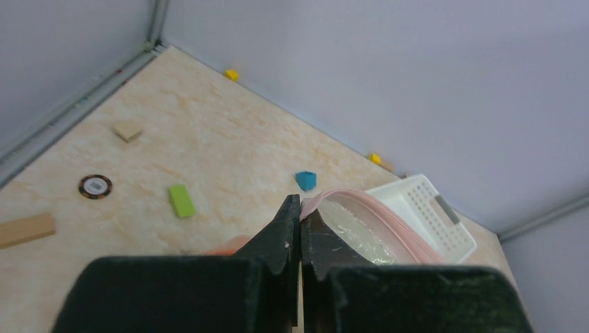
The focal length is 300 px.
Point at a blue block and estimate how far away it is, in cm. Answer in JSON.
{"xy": [305, 177], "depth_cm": 61.8}
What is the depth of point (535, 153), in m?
0.784
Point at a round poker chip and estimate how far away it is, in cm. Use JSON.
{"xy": [94, 186], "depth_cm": 41.2}
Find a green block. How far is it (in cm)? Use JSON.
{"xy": [180, 201], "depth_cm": 45.3}
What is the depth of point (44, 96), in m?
0.448
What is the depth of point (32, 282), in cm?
32.2
